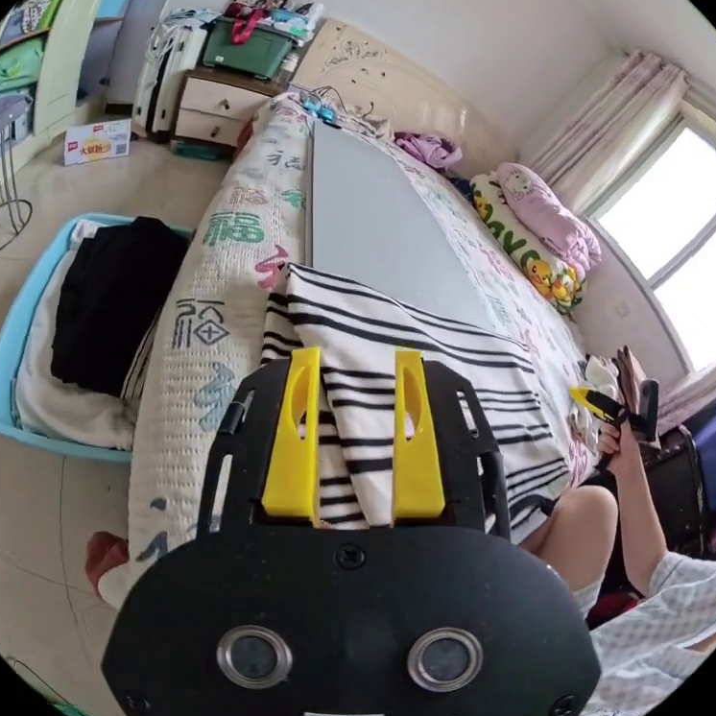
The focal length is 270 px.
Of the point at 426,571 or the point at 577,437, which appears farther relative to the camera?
the point at 577,437

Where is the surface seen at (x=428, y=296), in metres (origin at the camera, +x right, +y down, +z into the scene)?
(0.148, -0.129, 0.542)

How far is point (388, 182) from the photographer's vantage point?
2.943 ft

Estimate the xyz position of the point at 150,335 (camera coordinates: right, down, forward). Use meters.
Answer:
(-0.418, -0.041, 0.445)

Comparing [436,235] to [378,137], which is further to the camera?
[378,137]

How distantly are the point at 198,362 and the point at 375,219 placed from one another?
55.6 cm

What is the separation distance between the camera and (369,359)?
334 mm

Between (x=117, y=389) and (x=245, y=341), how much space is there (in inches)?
13.55

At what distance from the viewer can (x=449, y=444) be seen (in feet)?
0.255

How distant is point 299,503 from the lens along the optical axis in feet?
0.208

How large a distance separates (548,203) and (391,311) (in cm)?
166.9

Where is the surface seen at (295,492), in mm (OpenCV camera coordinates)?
(-17, 36, 66)

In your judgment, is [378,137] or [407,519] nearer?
[407,519]

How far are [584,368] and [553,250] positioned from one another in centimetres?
71.0

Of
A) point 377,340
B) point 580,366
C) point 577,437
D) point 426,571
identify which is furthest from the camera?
point 580,366

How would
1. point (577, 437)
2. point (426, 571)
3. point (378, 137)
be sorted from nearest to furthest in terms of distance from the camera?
1. point (426, 571)
2. point (577, 437)
3. point (378, 137)

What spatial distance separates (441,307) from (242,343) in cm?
40.6

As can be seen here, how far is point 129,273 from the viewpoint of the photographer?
0.427 meters

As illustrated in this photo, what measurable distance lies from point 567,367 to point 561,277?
0.687 metres

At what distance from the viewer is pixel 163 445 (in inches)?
8.14

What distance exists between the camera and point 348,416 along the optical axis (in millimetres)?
276

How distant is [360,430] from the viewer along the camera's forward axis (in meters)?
0.280

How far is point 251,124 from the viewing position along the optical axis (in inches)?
42.93
